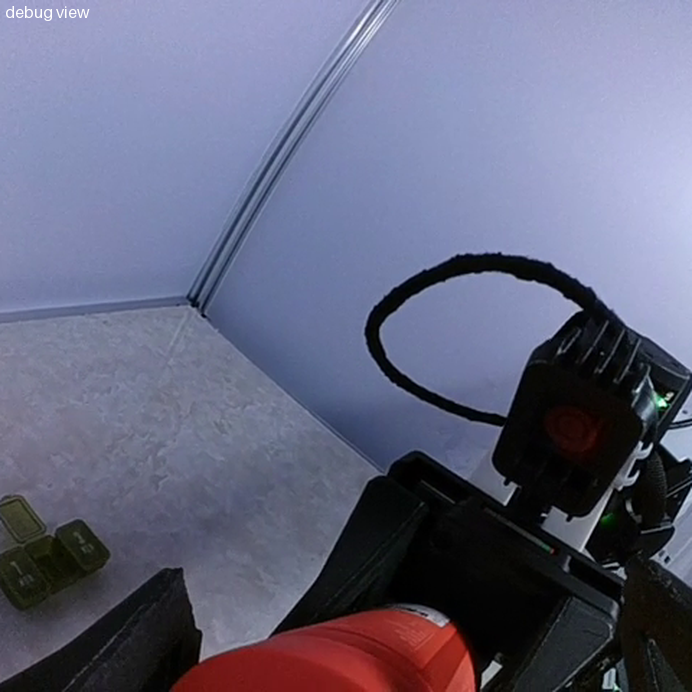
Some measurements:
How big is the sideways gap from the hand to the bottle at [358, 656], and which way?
left by 0.9 cm
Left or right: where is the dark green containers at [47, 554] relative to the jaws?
left
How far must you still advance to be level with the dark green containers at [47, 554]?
~12.6 cm
